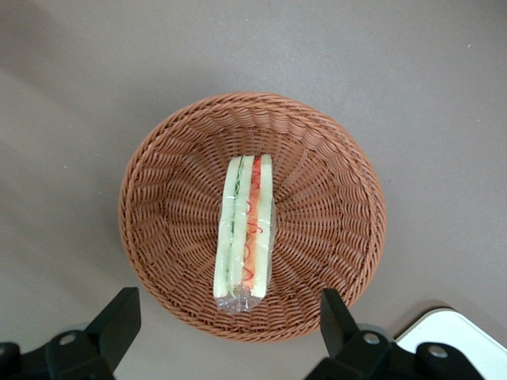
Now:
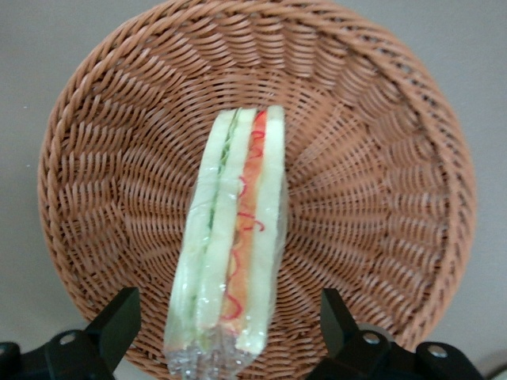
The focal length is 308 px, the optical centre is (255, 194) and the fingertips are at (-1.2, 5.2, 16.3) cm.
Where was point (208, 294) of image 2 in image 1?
[235, 268]
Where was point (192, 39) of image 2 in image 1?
[213, 118]
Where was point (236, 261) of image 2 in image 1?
[248, 250]
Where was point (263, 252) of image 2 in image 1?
[263, 244]
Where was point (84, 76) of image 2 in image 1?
[149, 143]
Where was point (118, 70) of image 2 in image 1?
[169, 138]
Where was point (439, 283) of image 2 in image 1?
[368, 258]
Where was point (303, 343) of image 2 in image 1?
[291, 302]
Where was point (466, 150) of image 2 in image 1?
[377, 181]
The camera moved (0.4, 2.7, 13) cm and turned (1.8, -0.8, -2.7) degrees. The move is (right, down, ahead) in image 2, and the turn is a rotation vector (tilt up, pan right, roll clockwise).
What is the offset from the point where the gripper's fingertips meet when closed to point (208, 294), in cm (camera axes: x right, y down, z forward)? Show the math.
In image 1: (235, 268)
Lens distortion: small
Without the rotation = (235, 268) rotated by (-1.8, 0.8, 2.7) degrees = (235, 277)
Shift in x = 235 - 208 = 27 px
Pixels from centre = 235 - 255 = -20 px
Depth = (focal length * move right - pixels from centre * move ahead) / shift = (308 * 0.4 - (-20) * 13) / 27 = (123.2 - (-260)) / 27 = 383.2 / 27 = 14.2 cm
Right of the camera = (x - centre x) * depth / focal length = (208 - 255) * 14.2 / 308 = -2.2 cm
Down from the camera = (y - centre y) * depth / focal length = (294 - 194) * 14.2 / 308 = 4.6 cm
From the fingertips = (right, down, depth) - fingertips = (-2.2, 4.6, 14.2) - (-1.2, 5.2, 16.3) = (-1.0, -0.6, -2.1) cm
Is that point where the fingertips would close? yes
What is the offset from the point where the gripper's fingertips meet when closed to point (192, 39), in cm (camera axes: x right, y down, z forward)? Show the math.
In image 1: (213, 118)
Lens distortion: small
Without the rotation = (213, 118) rotated by (-1.8, 0.8, 2.7) degrees = (221, 127)
Shift in y = 127 - 39 = 88 px
Pixels from centre = 127 - 194 = -67 px
Depth = (focal length * move down - pixels from centre * move ahead) / shift = (308 * 2.7 - (-67) * 13) / 88 = (831.6 - (-871)) / 88 = 1702.6 / 88 = 19.3 cm
Right of the camera = (x - centre x) * depth / focal length = (192 - 255) * 19.3 / 308 = -3.9 cm
Down from the camera = (y - centre y) * depth / focal length = (39 - 194) * 19.3 / 308 = -9.7 cm
From the fingertips = (right, down, depth) - fingertips = (-3.9, -9.7, 19.3) - (-1.2, 5.2, 16.3) = (-2.7, -14.9, 3.0) cm
Is that point where the fingertips would close? no
